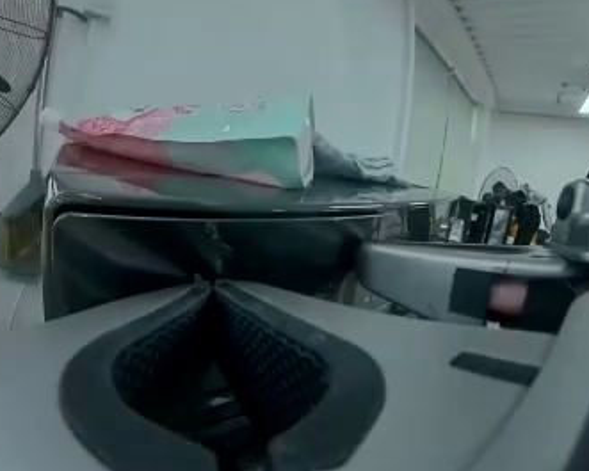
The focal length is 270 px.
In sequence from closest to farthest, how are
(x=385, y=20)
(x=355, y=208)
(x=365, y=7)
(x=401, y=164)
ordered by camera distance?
1. (x=355, y=208)
2. (x=365, y=7)
3. (x=385, y=20)
4. (x=401, y=164)

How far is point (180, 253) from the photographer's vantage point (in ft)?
0.349

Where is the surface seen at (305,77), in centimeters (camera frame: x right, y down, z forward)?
(8.0, -66.8, 105.0)

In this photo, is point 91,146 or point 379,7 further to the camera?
point 379,7

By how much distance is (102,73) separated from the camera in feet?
1.663

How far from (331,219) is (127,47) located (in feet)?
2.588

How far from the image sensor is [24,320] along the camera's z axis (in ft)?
1.377

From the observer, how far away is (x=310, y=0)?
3.061ft

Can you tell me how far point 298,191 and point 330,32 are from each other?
1.314 meters

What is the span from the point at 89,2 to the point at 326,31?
1040mm

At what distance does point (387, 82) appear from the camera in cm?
159.0

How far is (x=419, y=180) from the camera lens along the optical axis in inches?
111.25

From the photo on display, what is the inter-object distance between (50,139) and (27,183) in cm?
13.4

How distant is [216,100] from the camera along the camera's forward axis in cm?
79.3

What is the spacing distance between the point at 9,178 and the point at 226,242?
2.414 ft

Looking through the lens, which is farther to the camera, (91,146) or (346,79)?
(346,79)

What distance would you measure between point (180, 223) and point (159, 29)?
0.823 metres

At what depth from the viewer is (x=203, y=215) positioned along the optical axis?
10.9 cm

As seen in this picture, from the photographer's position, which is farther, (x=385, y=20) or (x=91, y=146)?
(x=385, y=20)

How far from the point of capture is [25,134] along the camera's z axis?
0.404m

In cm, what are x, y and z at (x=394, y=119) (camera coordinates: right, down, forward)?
(72.2, -74.8, 178.3)

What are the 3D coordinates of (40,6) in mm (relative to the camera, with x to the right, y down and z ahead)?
(-520, -474, 255)

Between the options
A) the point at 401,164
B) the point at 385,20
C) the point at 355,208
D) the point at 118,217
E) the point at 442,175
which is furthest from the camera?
the point at 442,175
